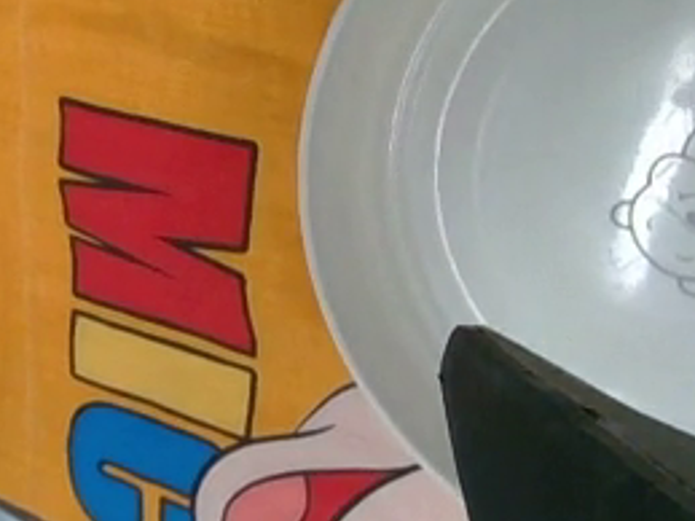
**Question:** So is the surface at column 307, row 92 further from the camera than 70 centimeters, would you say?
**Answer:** No.

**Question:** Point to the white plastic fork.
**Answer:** This image doesn't seem to have a white plastic fork in it.

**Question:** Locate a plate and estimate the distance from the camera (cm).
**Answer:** column 666, row 143, 26.7 centimeters

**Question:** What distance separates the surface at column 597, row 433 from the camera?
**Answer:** Approximately 11.2 centimeters.

